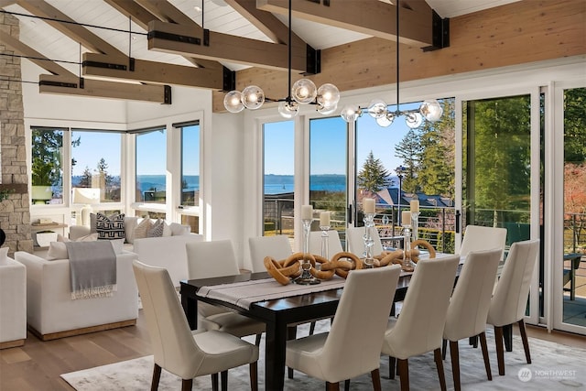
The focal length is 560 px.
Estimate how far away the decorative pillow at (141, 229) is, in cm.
724.6
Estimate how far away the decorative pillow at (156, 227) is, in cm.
678.9
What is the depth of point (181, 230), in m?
6.973
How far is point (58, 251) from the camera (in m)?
4.727
